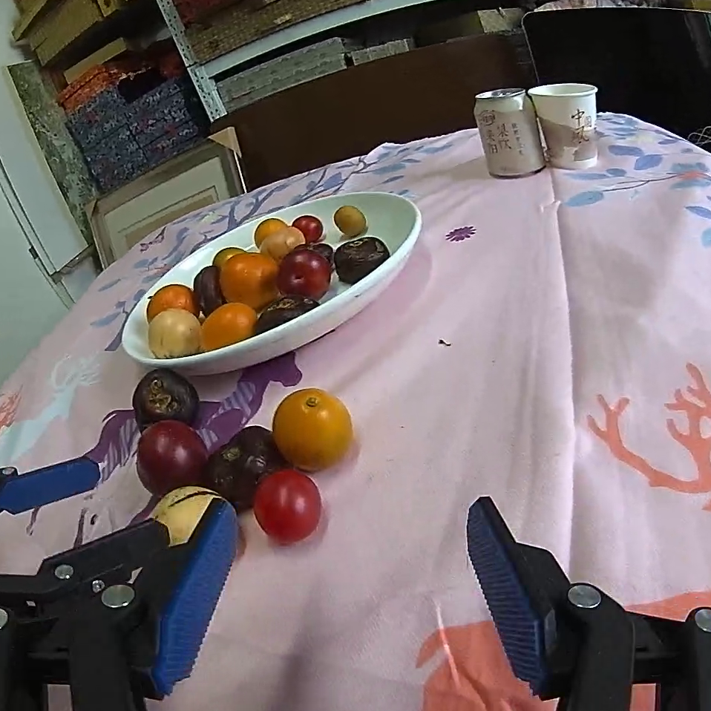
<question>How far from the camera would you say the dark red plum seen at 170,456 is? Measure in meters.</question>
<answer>0.212</answer>
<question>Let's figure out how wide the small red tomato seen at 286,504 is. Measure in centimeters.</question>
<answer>2.8</answer>
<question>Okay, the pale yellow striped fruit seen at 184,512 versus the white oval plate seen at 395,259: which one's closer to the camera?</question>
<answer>pale yellow striped fruit</answer>
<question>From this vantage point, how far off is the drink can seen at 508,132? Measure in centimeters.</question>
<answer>38.8</answer>
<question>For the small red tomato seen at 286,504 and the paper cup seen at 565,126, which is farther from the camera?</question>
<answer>paper cup</answer>
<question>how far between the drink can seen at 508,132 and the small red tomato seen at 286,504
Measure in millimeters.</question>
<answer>411</answer>
